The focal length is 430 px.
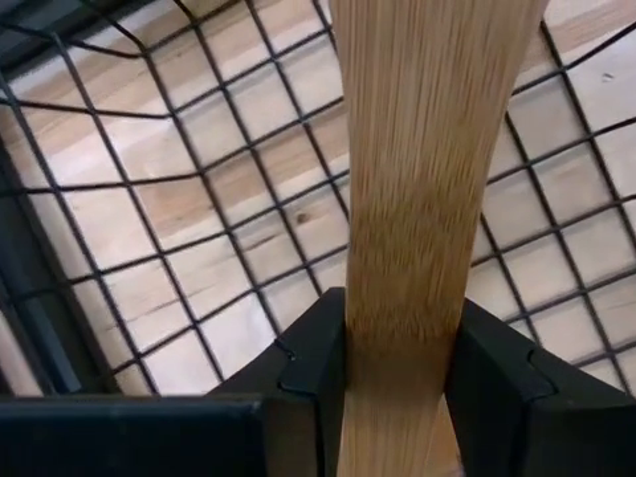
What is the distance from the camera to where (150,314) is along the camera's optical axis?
20.7 centimetres

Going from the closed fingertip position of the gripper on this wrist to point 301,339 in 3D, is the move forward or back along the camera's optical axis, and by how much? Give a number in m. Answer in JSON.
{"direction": "back", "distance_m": 0.031}

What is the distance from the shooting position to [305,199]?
18.9 centimetres

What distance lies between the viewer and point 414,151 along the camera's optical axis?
6.8 cm

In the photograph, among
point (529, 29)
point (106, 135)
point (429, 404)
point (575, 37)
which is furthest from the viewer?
point (106, 135)

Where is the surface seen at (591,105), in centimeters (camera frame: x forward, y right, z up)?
(16.1, 10.9, 5.3)

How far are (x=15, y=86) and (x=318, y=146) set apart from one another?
14.4 cm

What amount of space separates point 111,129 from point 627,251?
22.9 centimetres

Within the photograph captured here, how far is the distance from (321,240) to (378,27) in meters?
0.132

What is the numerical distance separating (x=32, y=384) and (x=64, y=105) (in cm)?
13.2

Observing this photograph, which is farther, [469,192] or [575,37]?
[575,37]

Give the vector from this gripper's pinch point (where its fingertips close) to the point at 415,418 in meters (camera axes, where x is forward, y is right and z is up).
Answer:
(-0.018, 0.002, -0.019)

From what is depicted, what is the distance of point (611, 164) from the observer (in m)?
0.162

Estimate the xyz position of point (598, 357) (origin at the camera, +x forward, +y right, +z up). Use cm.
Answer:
(17.0, 11.8, -5.0)

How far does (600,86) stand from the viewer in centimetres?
16.0

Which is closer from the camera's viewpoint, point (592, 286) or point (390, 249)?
point (390, 249)

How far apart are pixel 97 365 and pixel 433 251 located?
18.8 cm

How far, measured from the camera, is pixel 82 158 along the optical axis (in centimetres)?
20.5

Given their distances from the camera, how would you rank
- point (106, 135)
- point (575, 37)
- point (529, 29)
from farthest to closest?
point (106, 135)
point (575, 37)
point (529, 29)

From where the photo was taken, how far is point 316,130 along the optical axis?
18.4cm

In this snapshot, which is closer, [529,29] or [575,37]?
[529,29]

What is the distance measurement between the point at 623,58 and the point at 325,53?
11.8 centimetres

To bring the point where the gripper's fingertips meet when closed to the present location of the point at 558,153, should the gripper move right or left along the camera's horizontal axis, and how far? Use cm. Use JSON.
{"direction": "right", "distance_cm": 7.8}

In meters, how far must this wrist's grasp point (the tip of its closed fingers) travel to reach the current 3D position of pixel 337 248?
0.082

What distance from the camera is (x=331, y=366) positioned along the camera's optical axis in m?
0.073

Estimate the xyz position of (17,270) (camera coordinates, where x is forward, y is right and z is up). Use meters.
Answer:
(0.200, -0.132, -0.014)

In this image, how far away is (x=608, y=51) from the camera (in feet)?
0.518
